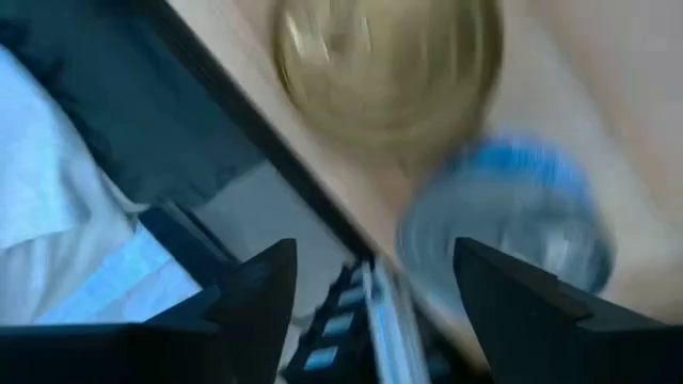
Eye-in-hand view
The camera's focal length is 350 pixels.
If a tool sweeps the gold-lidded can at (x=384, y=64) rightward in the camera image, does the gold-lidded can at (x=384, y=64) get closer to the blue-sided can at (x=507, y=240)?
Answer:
yes
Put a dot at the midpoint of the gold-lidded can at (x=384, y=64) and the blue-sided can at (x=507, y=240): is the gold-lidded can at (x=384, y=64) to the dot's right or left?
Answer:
left
